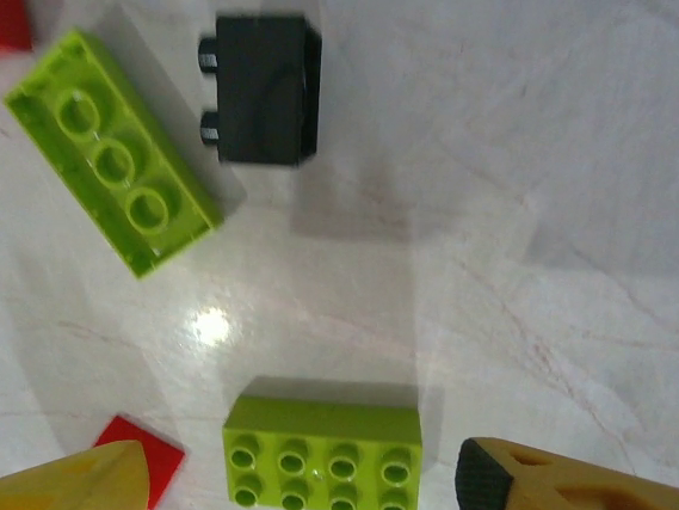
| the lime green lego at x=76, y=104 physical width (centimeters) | 3.2 |
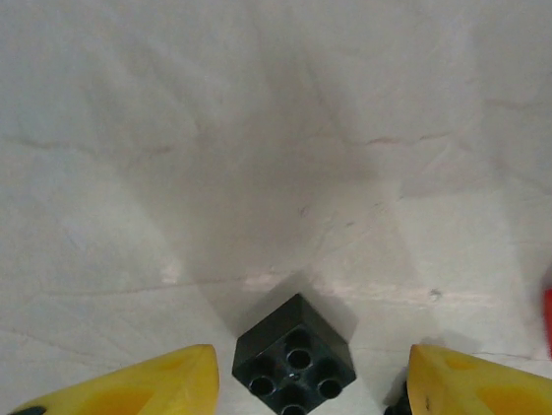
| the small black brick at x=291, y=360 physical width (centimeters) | 3.4 |
